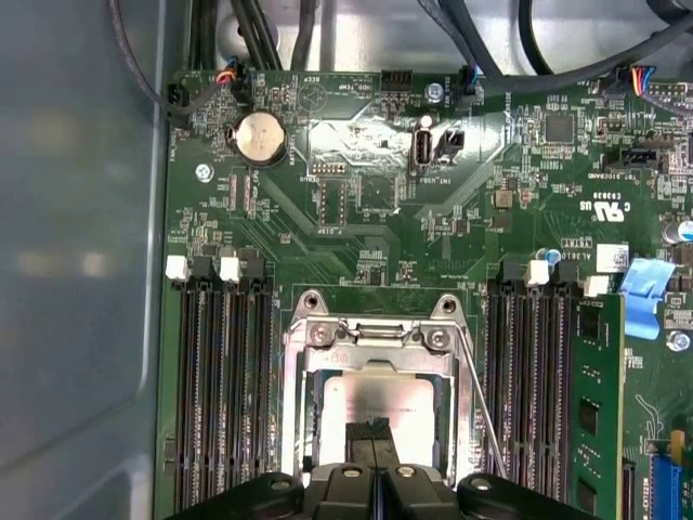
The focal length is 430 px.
From the viewpoint of this photo, the coin battery at (259, 138) is 17 cm away.
Weighing the point at (44, 417) against the thin locking lever at (486, 419) for camera distance, the nearer is the point at (44, 417).
The thin locking lever at (486, 419) and the coin battery at (259, 138) sit about 14 cm from each other.
From the cpu cover at (375, 338) to the green motherboard at (357, 205) it is 5 cm.
The cpu cover at (375, 338) appears at a camera distance of 17 cm.
